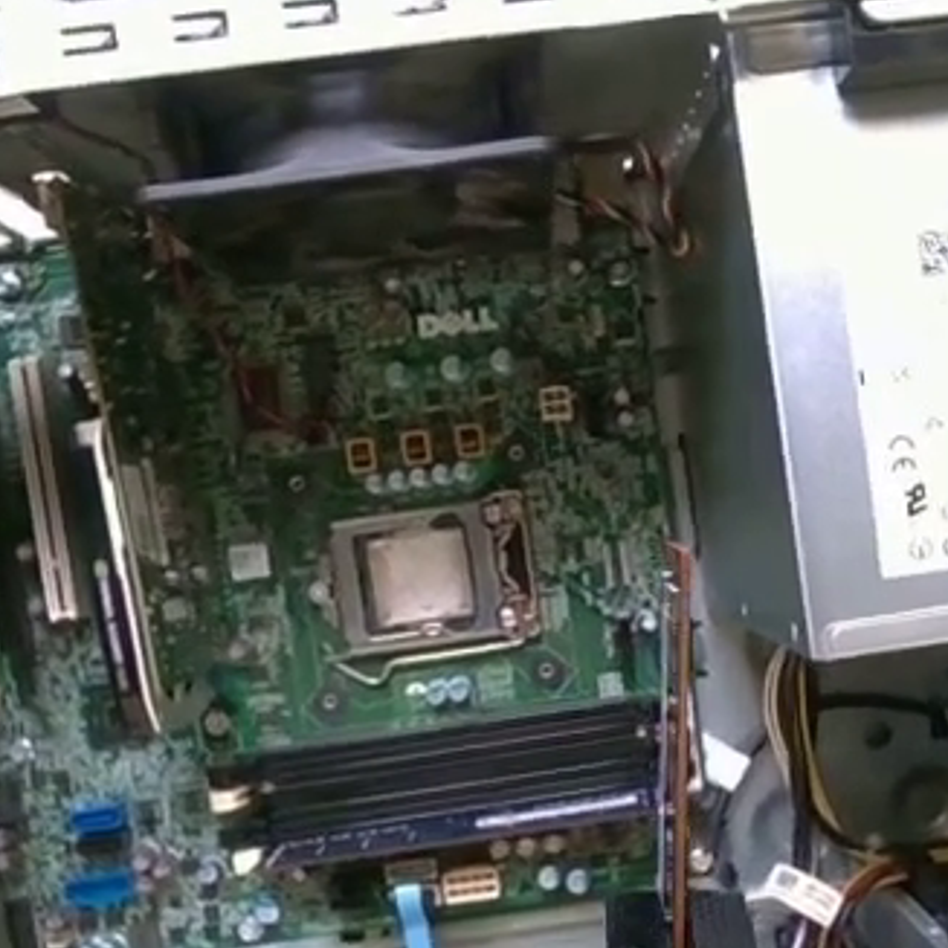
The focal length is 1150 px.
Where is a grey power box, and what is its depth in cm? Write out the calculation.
Location: (911, 424)
Edges: (882, 89), (932, 641)
Apparent size = √((932 − 882)² + (641 − 89)²) = 554 px
True size ≈ 12.2 cm
Distance from the camera = focal length × true size / apparent size = 1150 × 12.2 / 554 = 25.3 cm
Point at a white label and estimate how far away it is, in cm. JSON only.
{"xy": [943, 311], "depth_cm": 25.2}
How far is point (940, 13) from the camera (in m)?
0.236
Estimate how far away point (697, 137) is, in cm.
28.8
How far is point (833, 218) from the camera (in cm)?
25.0
